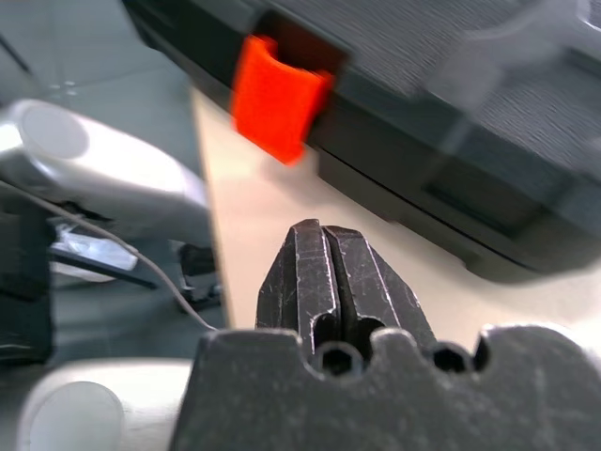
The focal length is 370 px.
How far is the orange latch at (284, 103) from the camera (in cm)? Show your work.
True span ≈ 3.6 cm
Opposite edges: (234, 81), (314, 117)
Apparent span = √((314 − 234)² + (117 − 81)²) = 88 px
Depth = focal length × true span ÷ apparent span = 370 × 3.6 ÷ 88 = 15.1 cm
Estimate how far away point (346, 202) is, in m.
0.20
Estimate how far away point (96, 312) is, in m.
0.90
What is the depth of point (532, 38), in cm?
14.0
